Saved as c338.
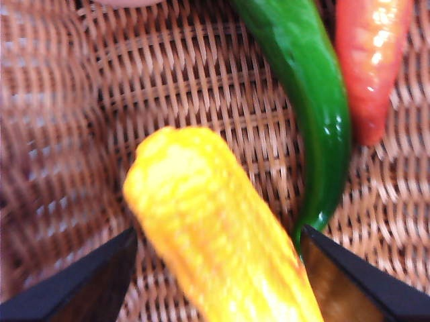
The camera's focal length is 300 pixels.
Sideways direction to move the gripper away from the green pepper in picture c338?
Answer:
Left
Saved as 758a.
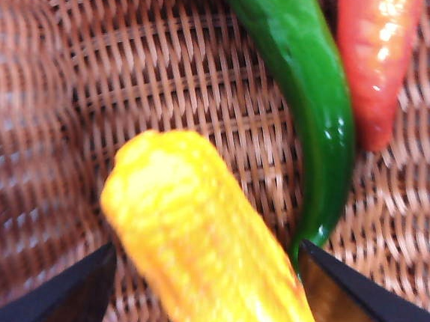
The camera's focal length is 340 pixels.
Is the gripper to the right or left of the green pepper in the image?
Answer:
Left
